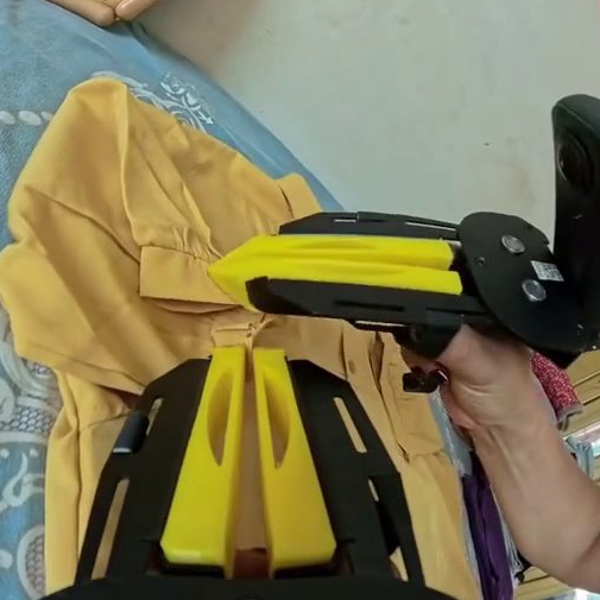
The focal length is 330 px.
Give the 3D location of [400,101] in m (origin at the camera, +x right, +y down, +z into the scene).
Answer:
(0.370, -0.705, 1.080)

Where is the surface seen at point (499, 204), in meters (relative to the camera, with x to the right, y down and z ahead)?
(0.947, -0.475, 1.447)

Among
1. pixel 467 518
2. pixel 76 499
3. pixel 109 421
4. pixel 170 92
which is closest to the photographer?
pixel 76 499

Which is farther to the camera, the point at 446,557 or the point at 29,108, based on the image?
the point at 446,557

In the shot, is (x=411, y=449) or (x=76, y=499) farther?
(x=411, y=449)

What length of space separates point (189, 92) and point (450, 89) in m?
0.91

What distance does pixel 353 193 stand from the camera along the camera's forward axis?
1.33 meters

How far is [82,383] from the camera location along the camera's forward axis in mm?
185

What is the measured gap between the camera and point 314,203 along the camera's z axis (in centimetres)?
71.8

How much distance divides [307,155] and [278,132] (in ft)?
0.44

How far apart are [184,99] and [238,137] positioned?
0.539ft

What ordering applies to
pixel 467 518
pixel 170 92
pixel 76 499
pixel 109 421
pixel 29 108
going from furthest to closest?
pixel 467 518 > pixel 170 92 > pixel 29 108 > pixel 109 421 > pixel 76 499

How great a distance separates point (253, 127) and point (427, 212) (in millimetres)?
852

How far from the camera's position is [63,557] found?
11.8 centimetres

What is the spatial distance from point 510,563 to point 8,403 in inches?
72.19

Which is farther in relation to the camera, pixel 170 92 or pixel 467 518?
pixel 467 518

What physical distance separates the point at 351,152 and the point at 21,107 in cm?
109.6

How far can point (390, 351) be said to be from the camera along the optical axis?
30.60 inches

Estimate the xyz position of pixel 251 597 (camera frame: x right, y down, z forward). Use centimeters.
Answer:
(-0.6, 4.9, 4.1)

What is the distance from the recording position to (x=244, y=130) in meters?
0.86

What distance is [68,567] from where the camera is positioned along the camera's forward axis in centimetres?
11.5

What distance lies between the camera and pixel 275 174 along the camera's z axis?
0.85 m

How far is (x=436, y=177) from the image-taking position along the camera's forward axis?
52.04 inches
